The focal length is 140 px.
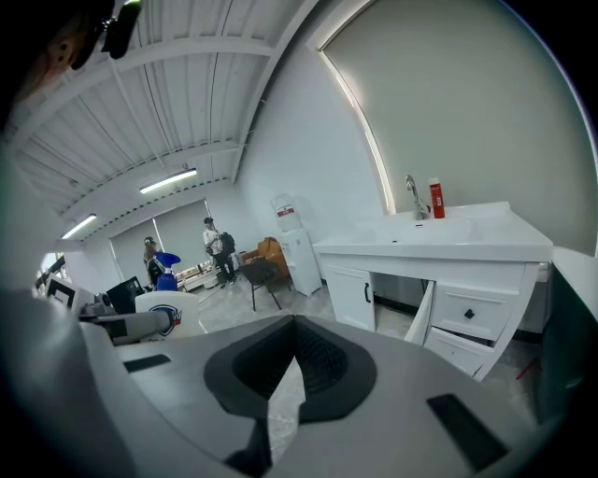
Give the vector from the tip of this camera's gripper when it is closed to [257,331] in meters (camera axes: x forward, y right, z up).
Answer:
(-0.030, -0.017, 0.000)

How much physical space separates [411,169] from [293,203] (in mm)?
1347

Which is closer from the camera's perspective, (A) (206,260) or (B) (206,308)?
(B) (206,308)

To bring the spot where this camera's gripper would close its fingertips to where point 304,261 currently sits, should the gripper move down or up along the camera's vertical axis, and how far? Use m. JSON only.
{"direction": "down", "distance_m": 0.163}

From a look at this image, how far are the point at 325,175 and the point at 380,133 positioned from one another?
0.610 meters

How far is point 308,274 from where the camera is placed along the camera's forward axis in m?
1.773

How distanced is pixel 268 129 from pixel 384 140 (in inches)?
67.45

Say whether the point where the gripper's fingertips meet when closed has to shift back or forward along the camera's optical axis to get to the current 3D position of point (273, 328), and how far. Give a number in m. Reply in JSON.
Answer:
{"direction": "back", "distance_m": 0.021}

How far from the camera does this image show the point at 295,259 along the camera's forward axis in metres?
1.694

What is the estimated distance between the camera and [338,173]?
114.1cm

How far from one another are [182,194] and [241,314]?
12.022 ft

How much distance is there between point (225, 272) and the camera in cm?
327.4

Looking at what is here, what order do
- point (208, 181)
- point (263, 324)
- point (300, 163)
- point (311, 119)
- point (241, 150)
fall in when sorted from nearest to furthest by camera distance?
point (263, 324)
point (311, 119)
point (300, 163)
point (241, 150)
point (208, 181)

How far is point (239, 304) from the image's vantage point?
204.2 cm

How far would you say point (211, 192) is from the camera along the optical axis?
3559mm

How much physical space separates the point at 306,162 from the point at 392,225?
1.130m

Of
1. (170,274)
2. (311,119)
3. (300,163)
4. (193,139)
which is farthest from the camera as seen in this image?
(193,139)

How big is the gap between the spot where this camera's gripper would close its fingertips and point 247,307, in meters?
2.128

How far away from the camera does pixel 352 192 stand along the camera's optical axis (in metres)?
1.098

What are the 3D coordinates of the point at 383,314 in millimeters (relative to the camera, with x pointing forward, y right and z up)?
(814, 583, -471)

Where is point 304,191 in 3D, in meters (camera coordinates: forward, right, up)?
(1.614, 0.081, 0.626)

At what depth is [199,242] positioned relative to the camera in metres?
3.437

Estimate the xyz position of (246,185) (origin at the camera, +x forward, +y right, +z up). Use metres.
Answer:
(3.304, -1.289, 1.499)

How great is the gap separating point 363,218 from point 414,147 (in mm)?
654

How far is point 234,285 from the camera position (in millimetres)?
2935

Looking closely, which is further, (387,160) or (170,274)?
(387,160)

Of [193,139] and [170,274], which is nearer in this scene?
[170,274]
